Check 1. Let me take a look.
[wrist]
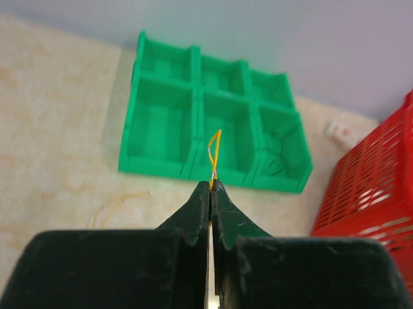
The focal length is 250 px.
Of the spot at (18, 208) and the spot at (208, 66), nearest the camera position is the spot at (18, 208).
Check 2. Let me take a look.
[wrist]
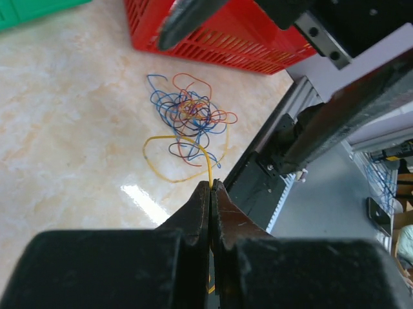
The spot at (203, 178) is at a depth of 456 mm.
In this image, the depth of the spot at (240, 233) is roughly 76 mm.
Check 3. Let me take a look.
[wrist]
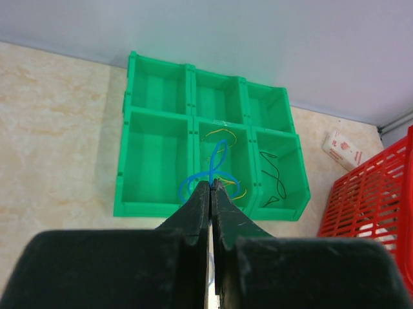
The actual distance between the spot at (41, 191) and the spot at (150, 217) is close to 180 mm.
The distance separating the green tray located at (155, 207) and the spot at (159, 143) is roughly 145 mm.
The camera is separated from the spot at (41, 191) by 403 mm.
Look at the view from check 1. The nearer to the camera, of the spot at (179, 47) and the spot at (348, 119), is the spot at (179, 47).
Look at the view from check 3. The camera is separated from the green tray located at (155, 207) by 413 mm.
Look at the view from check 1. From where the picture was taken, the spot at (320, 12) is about 547 mm away.
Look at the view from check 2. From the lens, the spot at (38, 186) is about 306 mm away.
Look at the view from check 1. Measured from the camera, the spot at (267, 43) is 608 mm away.
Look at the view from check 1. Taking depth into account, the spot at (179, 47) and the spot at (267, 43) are 214 mm apart.
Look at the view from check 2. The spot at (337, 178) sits 728 mm from the camera.
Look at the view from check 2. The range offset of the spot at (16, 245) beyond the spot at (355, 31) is 130 mm.
